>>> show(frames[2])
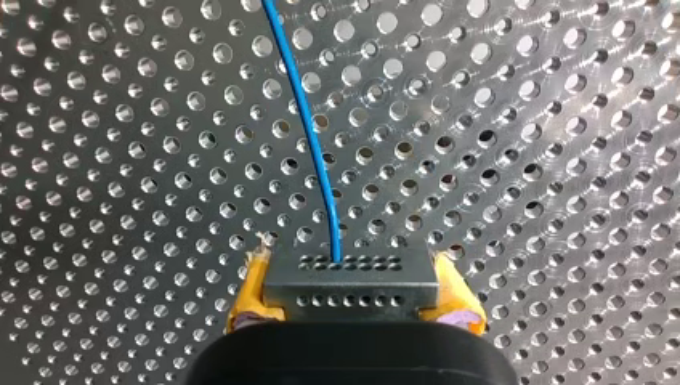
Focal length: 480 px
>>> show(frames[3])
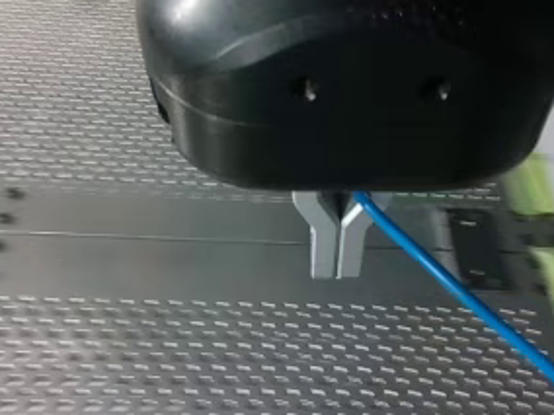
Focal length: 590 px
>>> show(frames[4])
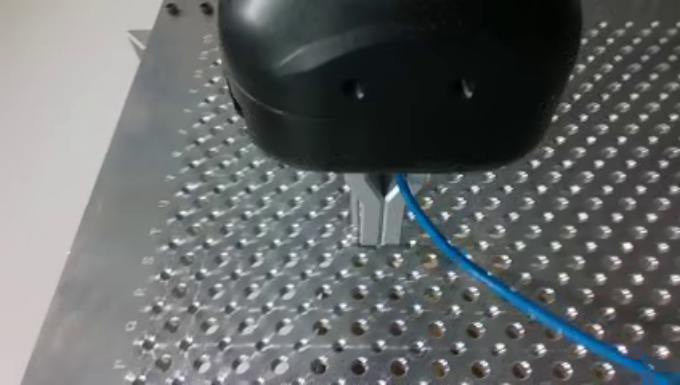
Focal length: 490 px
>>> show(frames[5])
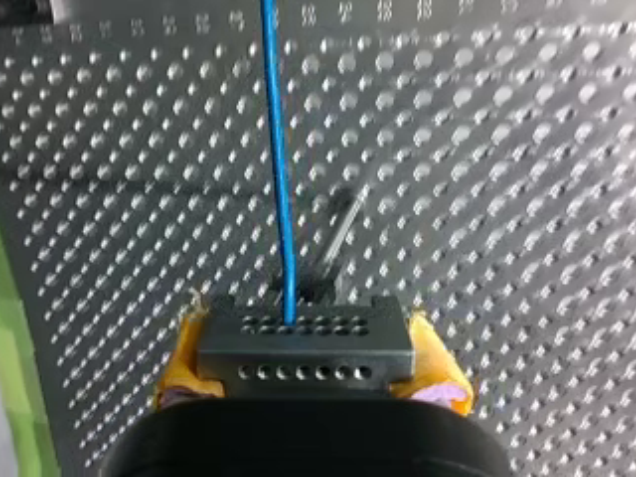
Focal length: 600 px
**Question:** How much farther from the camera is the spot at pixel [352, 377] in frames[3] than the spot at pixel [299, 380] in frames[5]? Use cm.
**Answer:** 36.7

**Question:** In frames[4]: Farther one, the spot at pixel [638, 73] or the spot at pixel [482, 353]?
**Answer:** spot at pixel [638, 73]

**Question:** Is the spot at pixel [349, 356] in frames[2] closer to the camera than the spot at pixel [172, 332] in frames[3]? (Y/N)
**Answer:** Y

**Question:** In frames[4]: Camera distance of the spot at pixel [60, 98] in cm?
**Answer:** 39.4

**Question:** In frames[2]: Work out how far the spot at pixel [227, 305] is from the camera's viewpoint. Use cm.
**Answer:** 29.3

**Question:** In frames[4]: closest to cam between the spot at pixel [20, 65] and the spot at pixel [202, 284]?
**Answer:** spot at pixel [202, 284]

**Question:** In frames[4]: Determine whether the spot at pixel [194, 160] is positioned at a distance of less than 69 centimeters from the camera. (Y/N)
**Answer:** Y

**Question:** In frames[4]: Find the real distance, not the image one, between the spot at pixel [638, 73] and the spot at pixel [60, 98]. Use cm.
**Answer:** 44.5

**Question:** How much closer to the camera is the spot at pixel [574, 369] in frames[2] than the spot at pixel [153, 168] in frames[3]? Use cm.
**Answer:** 32.5

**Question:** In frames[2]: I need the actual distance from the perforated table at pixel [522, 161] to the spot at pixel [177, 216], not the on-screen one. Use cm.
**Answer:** 18.6

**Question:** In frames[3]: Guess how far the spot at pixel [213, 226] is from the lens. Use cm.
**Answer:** 56.3

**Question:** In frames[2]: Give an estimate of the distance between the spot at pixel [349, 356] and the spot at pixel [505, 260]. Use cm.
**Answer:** 20.0

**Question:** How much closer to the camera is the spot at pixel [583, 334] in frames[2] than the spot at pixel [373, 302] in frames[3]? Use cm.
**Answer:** 25.4

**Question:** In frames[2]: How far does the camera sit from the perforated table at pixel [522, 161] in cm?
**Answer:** 23.7

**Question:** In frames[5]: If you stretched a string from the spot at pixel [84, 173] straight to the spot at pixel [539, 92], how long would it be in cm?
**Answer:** 27.5

